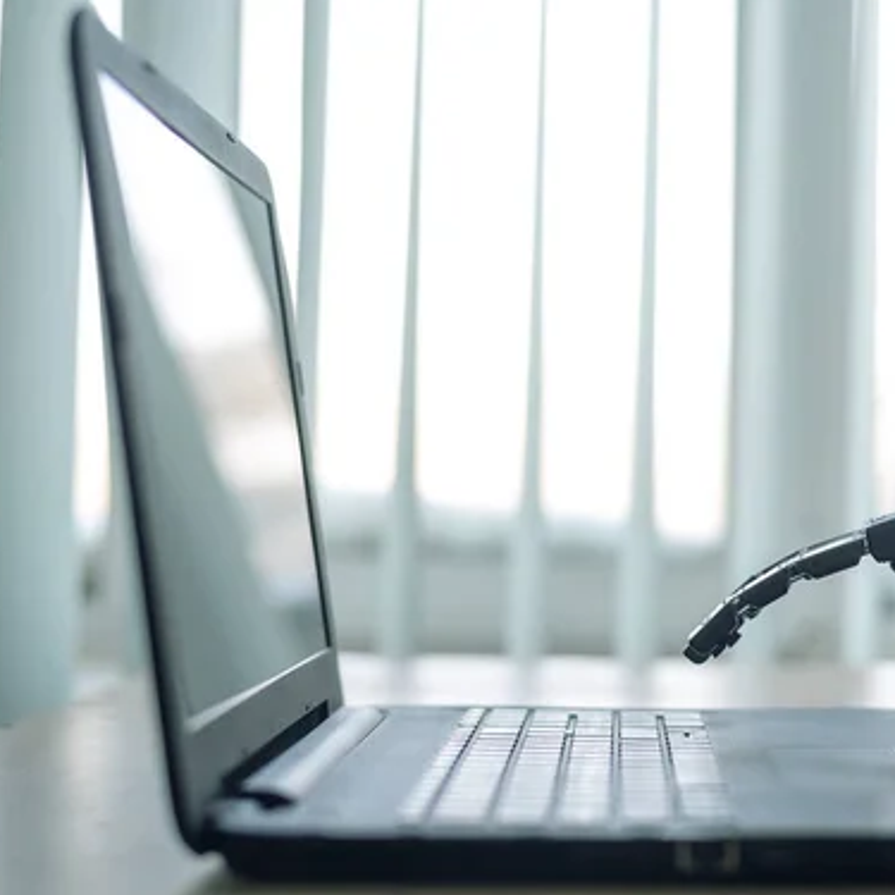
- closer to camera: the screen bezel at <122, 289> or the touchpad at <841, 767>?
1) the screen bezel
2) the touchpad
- 1
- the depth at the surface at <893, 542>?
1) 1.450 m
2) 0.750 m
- 2
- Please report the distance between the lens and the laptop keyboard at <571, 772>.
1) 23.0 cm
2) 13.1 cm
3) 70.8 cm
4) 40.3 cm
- 3
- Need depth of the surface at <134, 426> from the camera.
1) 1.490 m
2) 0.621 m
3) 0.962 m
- 2
